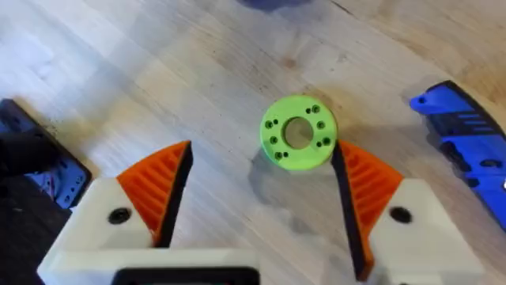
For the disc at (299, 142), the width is 8.8 centimeters.
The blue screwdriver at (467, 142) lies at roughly 28.1 centimeters from the camera.
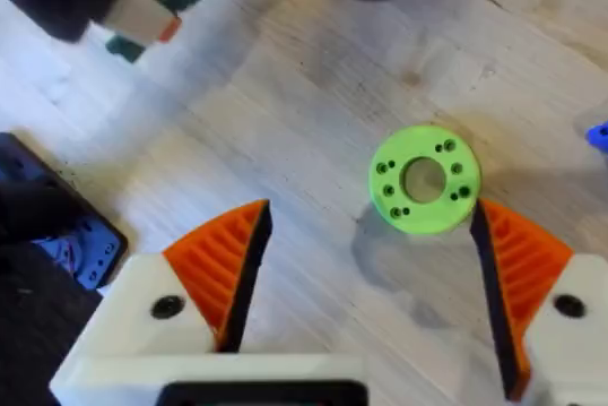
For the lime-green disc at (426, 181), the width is 8.7 centimeters.
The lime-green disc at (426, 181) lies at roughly 34.4 centimeters from the camera.
